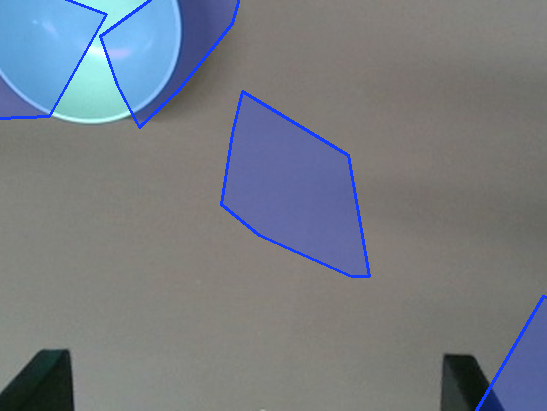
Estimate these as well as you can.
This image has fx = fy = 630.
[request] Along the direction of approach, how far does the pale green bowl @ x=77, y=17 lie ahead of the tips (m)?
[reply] 0.305m along the approach axis.
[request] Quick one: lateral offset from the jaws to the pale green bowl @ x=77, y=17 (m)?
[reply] 0.150m left, roughly.
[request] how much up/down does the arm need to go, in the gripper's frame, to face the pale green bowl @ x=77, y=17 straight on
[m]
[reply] Target offset 0.113m up.
